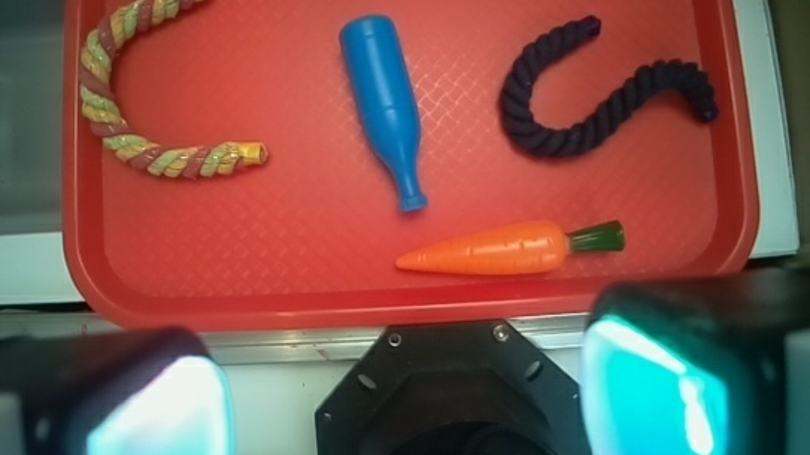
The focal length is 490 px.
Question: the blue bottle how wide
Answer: 3.3 centimetres

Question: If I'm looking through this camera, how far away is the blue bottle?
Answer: 27.9 centimetres

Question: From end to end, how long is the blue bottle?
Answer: 11.4 centimetres

